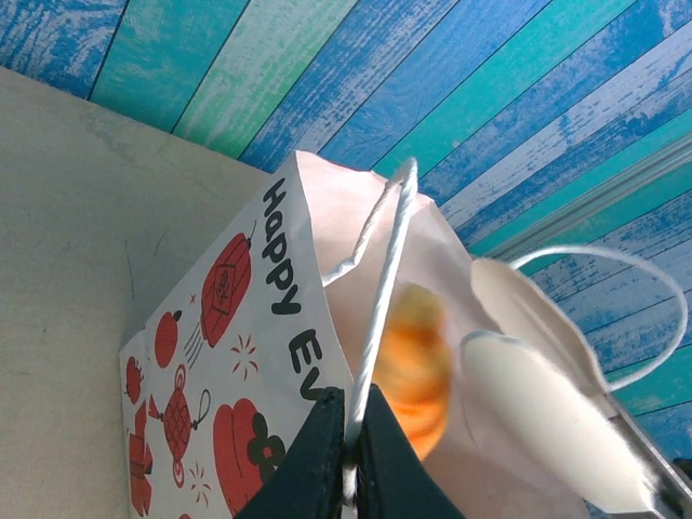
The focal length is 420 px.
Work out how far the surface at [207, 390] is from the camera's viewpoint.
22.2 centimetres
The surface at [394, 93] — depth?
56.4 centimetres
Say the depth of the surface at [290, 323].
17.6 centimetres
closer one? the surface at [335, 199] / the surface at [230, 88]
The surface at [335, 199]
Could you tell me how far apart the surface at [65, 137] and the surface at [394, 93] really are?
38.8 centimetres
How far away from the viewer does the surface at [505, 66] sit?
56.2 centimetres
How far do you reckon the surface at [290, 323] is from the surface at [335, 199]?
8.8 centimetres
